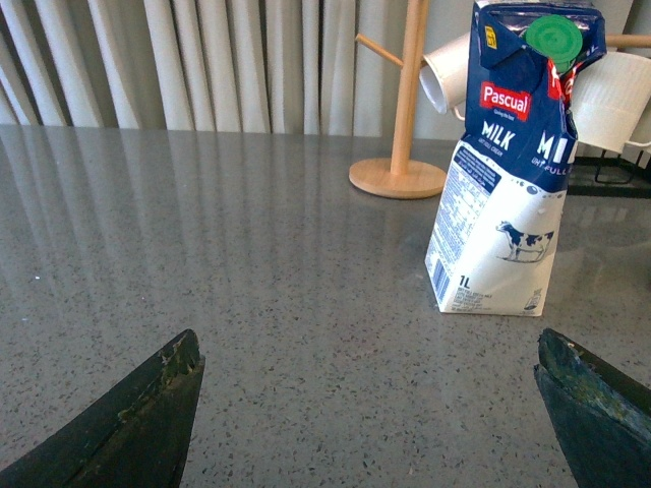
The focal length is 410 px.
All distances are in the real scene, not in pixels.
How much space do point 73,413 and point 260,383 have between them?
9.6cm

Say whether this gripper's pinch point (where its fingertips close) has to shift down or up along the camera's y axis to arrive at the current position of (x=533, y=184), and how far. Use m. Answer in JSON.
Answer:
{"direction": "up", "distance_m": 0.057}

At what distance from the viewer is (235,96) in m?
0.70

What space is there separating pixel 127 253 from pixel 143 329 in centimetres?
11.1

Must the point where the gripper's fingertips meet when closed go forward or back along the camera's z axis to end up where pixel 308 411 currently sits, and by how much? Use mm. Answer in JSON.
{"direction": "forward", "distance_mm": 113}

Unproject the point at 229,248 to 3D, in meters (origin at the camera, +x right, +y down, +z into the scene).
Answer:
(-0.086, -0.002, 0.365)

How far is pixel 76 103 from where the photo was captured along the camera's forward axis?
0.70 m

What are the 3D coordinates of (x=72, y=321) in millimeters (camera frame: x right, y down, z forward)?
(-169, 48, 269)

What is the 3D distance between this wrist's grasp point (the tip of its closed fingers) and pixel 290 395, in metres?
0.14

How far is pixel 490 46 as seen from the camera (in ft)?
0.76

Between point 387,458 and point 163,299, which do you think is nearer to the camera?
point 387,458

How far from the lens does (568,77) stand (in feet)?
0.68

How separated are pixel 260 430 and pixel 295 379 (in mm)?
37

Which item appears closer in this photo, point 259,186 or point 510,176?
point 510,176

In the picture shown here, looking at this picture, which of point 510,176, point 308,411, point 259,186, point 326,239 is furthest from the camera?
point 259,186

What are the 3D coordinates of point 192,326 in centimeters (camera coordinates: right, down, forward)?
(-8.8, 5.1, 27.0)

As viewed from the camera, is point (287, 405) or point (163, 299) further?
point (163, 299)

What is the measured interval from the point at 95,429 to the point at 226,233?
0.33m

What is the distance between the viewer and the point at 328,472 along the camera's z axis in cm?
18.5

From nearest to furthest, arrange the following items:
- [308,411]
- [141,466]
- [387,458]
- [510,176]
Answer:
[141,466] → [387,458] → [308,411] → [510,176]

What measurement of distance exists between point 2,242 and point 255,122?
44.7cm

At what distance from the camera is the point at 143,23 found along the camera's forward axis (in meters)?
0.66

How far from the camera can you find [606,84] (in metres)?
0.44

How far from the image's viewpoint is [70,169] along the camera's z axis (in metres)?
0.53

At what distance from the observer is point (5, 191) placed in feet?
1.51

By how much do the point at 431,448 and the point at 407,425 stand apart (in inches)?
0.64

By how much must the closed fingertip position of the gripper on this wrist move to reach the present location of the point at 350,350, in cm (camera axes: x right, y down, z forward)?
(0.7, 4.2, 15.4)
